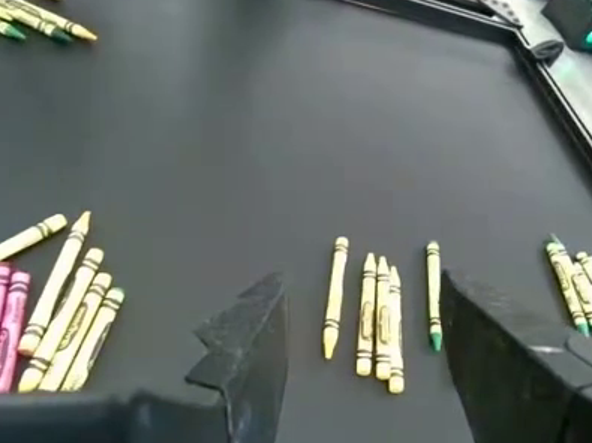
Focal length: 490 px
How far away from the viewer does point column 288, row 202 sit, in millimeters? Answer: 369mm.
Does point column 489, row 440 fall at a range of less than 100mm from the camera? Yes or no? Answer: Yes.
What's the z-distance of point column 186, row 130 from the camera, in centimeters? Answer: 38.1cm.
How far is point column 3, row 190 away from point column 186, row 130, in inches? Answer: 5.2in.
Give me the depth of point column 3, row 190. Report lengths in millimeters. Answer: 304mm.
